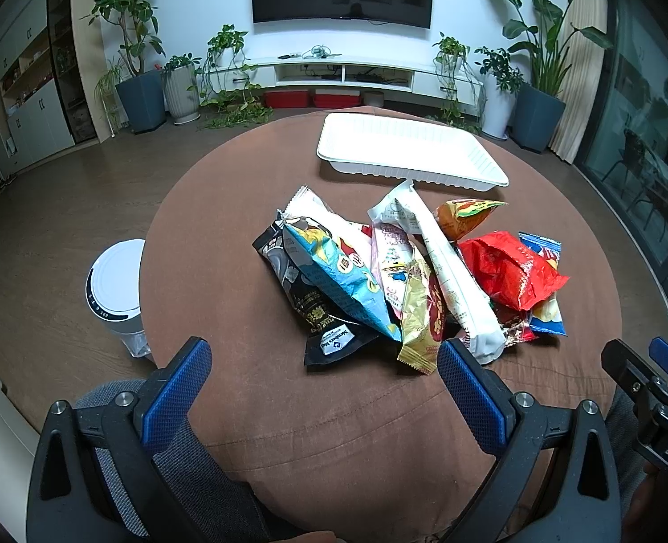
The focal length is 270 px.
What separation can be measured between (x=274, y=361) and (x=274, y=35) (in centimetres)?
236.4

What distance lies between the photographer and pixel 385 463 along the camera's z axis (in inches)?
6.27

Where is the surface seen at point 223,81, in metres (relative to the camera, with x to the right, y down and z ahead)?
(-0.831, -1.444, 1.605)

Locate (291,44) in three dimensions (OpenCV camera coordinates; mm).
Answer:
(-318, -1774, 1600)

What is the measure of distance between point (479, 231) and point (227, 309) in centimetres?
32.4

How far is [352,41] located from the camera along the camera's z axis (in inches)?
62.39

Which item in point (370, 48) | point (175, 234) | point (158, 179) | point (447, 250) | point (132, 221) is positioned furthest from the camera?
point (370, 48)

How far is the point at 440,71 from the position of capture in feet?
4.852

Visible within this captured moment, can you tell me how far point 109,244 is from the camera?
38.93 inches

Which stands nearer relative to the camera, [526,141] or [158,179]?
[158,179]

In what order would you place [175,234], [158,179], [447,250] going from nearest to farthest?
[447,250], [175,234], [158,179]

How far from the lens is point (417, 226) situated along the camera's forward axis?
0.224 meters

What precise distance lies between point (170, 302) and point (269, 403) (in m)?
0.140

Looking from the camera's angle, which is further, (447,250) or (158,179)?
(158,179)

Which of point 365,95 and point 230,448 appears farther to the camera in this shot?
point 365,95

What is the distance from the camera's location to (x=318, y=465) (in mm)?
156

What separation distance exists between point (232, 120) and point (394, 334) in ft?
6.843

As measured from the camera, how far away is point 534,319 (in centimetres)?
20.4

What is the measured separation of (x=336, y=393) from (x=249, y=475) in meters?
0.091

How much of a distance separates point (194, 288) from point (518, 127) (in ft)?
8.414

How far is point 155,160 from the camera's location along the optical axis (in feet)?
4.802

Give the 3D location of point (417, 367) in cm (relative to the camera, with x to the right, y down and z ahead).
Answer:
(6.3, 7.2, 19.2)

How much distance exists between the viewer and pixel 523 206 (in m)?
0.386
